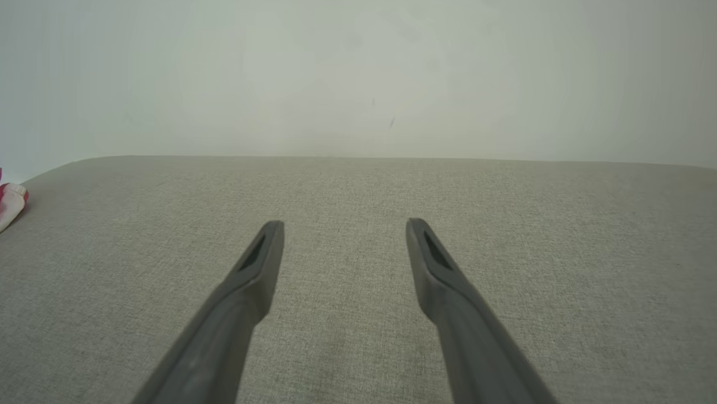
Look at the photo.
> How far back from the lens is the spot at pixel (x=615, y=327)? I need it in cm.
17.6
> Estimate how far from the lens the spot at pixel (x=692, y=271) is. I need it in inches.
8.0
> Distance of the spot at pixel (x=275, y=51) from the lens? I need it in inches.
19.8
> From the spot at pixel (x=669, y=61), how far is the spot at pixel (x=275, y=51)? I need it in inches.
22.6
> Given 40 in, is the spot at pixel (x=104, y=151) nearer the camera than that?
yes
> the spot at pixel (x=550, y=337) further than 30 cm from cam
no
